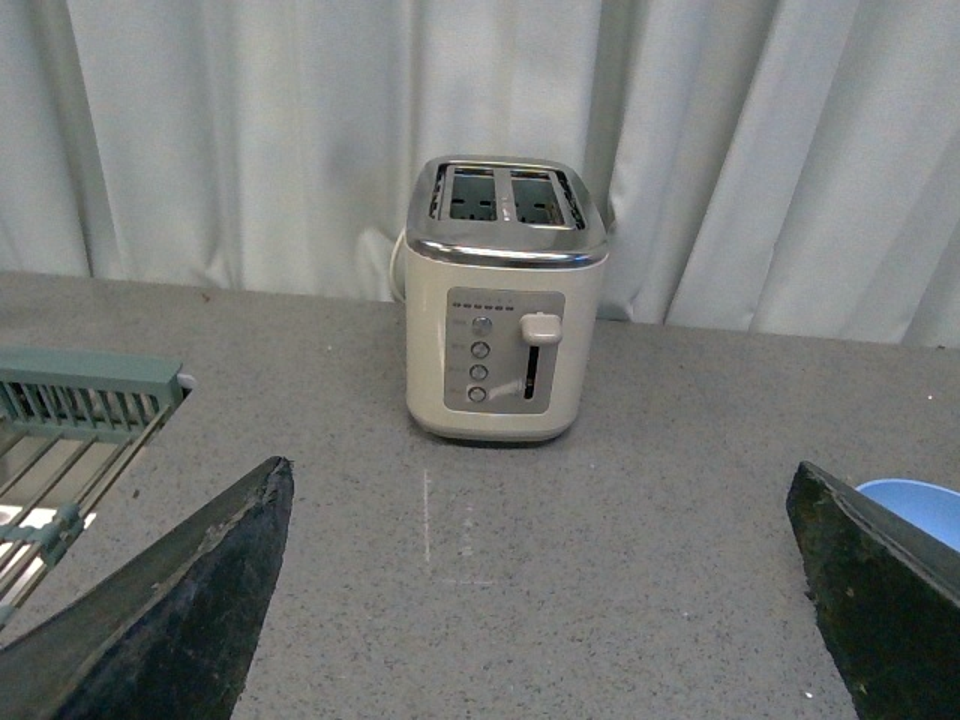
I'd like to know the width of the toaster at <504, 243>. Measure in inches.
5.5 inches
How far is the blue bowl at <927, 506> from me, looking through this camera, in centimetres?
42.8 centimetres
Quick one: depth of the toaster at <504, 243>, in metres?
0.417 metres
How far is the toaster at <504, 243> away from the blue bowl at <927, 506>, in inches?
14.1 inches
